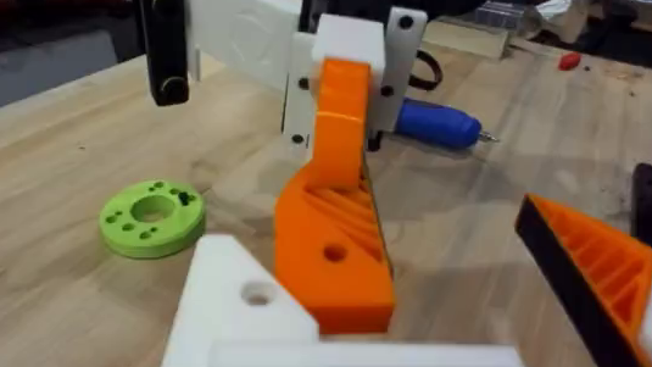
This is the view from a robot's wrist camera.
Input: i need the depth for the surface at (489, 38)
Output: 31.3 inches.
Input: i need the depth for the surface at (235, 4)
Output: 10.8 inches.
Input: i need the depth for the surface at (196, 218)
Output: 15.2 inches.
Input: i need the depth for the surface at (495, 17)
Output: 30.4 inches.
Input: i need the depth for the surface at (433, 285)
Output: 14.6 inches.
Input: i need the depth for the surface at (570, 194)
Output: 19.3 inches.
